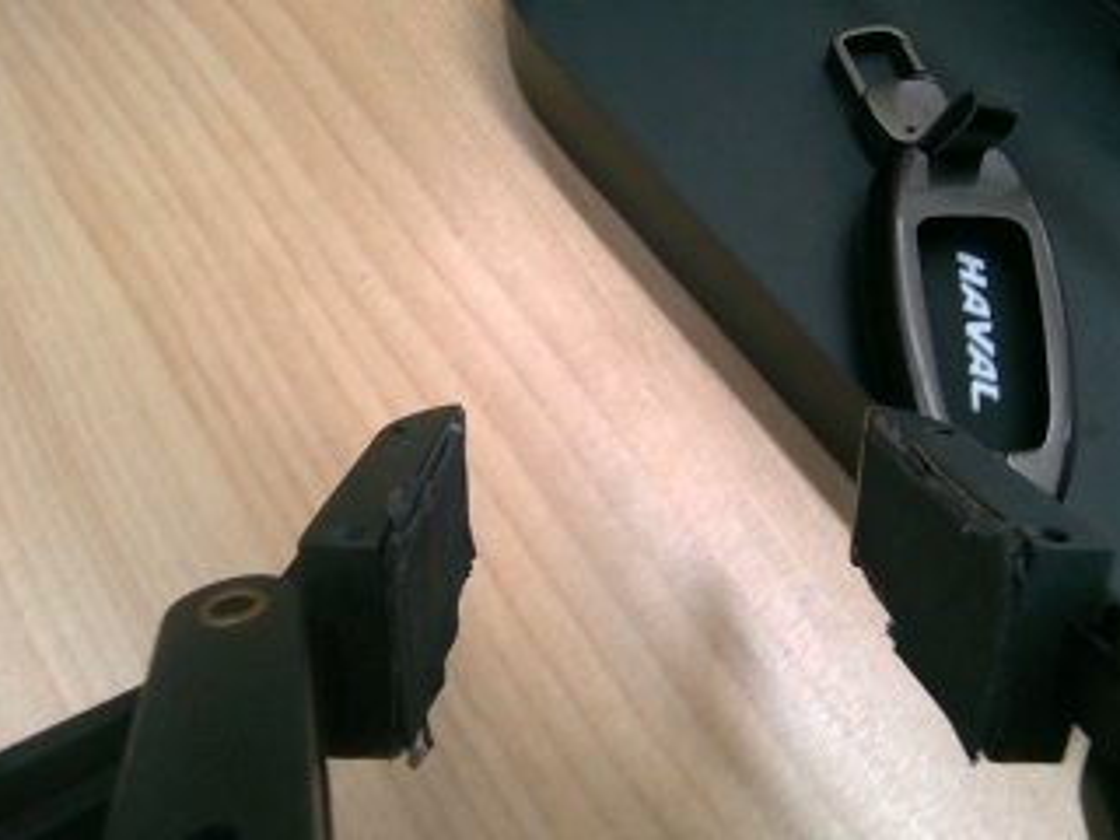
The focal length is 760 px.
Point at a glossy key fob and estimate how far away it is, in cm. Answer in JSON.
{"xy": [967, 323], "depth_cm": 16.6}
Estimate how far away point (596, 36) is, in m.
0.210
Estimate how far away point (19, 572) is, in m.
0.158
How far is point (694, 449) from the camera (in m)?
0.168
